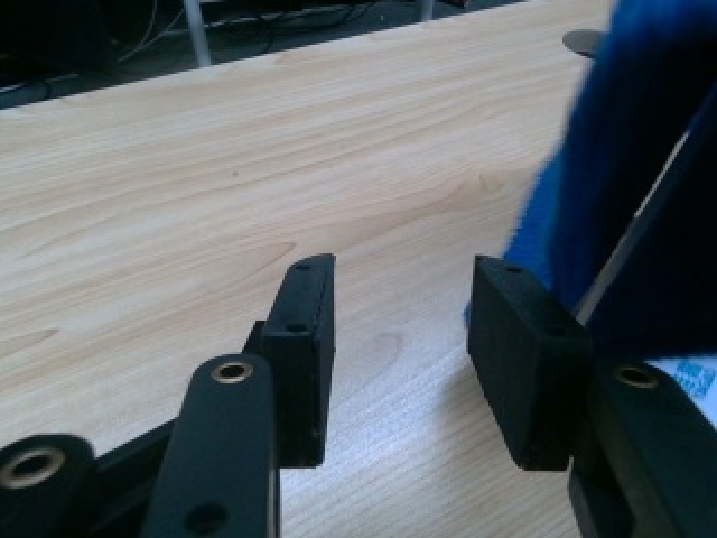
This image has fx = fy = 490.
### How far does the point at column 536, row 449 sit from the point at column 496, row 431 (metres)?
0.088 metres

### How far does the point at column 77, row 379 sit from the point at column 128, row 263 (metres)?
0.055 metres

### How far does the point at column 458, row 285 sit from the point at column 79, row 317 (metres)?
0.151 metres

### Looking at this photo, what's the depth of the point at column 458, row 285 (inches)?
8.0 inches

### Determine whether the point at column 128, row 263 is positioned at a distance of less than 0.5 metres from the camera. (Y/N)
Y

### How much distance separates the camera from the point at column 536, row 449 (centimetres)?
7.9 centimetres

